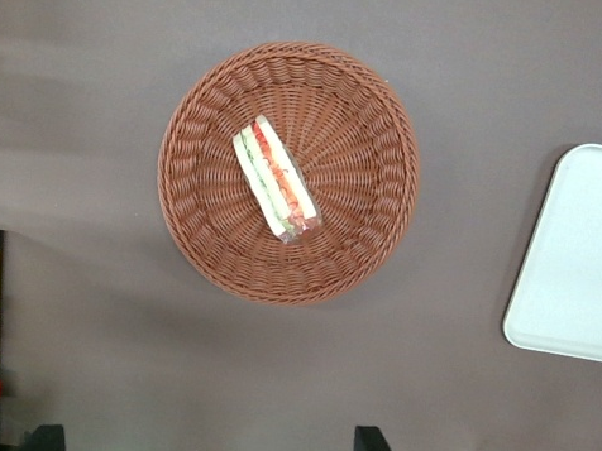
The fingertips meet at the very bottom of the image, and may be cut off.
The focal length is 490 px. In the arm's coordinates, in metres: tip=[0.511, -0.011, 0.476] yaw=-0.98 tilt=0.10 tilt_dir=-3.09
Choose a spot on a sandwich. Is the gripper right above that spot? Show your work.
Sandwich: pixel (276, 177)
Where the gripper would land: (257, 225)
Offset right in the picture ≈ 0.023 m
Offset up in the picture ≈ 0.064 m
Picture right, in the arm's axes = (cos(yaw), sin(yaw)) = (cos(-0.98), sin(-0.98)) = (0.557, -0.830)
Picture up, in the arm's axes = (-sin(yaw), cos(yaw)) = (0.830, 0.557)
Move = offset right × picture right + offset up × picture up = 0.023 × (0.557, -0.830) + 0.064 × (0.830, 0.557) = (0.066, 0.017) m
New position = tip + move = (0.511, -0.011) + (0.066, 0.017) = (0.577, 0.006) m
Length of the move = √(0.066² + 0.017²) = 0.068 m
Lined up (within 0.02 m)? 0.068 ≥ 0.02, so no
